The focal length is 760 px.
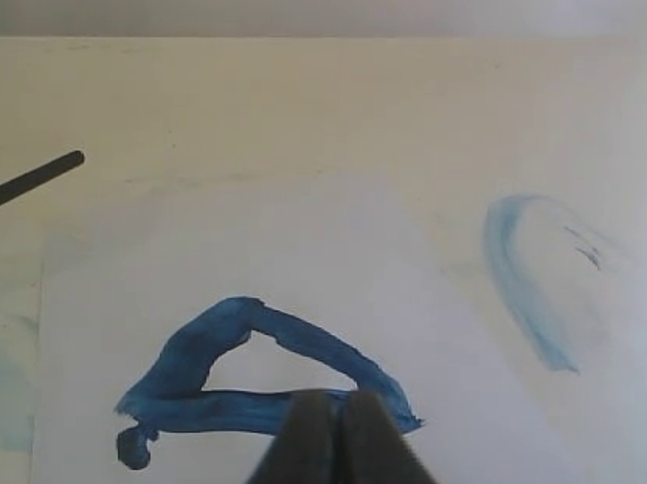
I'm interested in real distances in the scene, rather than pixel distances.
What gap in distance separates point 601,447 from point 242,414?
0.15m

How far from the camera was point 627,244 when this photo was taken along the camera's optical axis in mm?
440

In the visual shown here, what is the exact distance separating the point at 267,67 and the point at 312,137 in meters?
0.14

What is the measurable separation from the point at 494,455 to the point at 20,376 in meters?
0.22

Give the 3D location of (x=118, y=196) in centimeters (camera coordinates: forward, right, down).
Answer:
(48.4, -12.9, -2.9)

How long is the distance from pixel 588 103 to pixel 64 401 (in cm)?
44.4

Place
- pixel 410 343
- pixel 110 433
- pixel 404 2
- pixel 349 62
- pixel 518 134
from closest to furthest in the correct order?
pixel 110 433
pixel 410 343
pixel 518 134
pixel 349 62
pixel 404 2

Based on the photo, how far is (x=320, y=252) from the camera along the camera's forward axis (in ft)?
1.43

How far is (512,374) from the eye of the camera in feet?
1.17

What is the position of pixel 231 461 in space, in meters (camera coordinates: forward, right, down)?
(0.316, -0.038, 0.091)

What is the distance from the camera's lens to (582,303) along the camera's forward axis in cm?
39.8

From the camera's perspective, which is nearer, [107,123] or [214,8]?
[107,123]

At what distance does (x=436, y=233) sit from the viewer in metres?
0.45

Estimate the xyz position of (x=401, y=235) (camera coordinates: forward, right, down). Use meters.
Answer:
(0.448, 0.046, -0.004)

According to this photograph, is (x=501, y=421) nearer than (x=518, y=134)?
Yes

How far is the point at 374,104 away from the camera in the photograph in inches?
23.46

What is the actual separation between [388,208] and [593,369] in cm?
16.3

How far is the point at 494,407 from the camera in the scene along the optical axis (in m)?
0.34

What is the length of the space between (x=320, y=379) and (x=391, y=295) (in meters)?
0.07

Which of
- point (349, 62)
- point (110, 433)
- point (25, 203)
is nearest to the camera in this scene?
point (110, 433)

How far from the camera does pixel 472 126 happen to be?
1.848 ft

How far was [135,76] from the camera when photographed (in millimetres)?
639

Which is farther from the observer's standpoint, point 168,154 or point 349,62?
point 349,62
